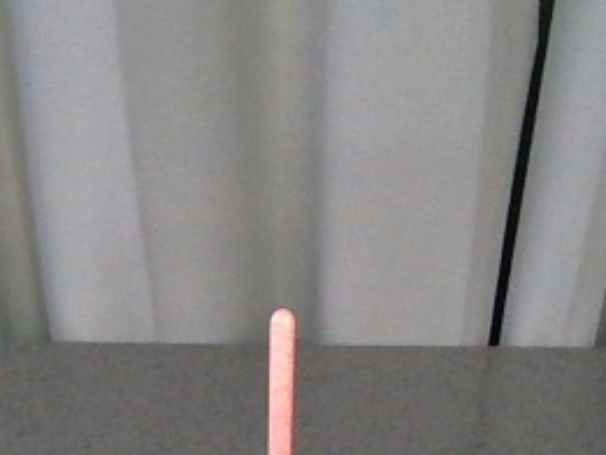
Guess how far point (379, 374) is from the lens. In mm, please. About 623 millimetres
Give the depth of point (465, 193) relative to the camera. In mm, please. About 605 millimetres
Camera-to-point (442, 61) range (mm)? About 563 millimetres
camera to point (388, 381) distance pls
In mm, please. About 615 millimetres
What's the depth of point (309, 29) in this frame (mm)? About 578 millimetres
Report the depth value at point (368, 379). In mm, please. About 617 millimetres
